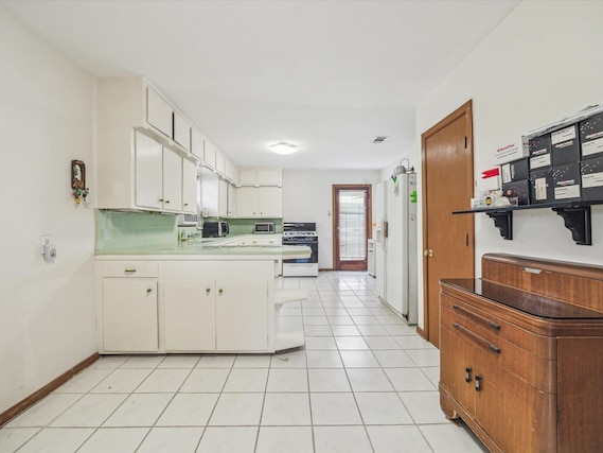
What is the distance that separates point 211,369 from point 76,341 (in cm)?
109

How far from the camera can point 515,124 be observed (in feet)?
5.49

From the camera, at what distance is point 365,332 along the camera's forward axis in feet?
9.88

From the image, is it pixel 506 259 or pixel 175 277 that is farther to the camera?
pixel 175 277

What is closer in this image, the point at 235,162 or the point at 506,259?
the point at 506,259

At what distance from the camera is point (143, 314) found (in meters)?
2.43

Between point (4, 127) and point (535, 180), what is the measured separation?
3.00 m

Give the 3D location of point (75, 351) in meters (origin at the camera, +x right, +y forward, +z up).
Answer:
(-1.78, 2.21, -0.99)

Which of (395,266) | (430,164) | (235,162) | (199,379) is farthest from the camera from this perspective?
(235,162)

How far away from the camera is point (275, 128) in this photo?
371 cm

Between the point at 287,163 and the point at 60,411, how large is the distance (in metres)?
4.96

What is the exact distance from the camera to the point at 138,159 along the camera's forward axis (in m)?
2.48

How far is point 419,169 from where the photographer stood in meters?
2.99

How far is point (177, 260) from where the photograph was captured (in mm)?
2471

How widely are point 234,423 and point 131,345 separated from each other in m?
1.37

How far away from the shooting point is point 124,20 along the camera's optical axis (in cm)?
176

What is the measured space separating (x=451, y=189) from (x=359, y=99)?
130cm

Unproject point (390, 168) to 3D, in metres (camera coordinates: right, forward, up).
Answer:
(1.93, 6.01, 1.26)

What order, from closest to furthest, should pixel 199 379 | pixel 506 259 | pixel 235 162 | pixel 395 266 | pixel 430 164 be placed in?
pixel 506 259 → pixel 199 379 → pixel 430 164 → pixel 395 266 → pixel 235 162

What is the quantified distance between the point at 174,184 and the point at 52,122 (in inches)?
47.6

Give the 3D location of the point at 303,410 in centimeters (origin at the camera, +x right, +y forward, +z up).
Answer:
(1, 176, -116)

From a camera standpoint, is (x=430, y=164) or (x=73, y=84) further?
(x=430, y=164)

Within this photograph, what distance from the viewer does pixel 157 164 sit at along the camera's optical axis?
2786 millimetres
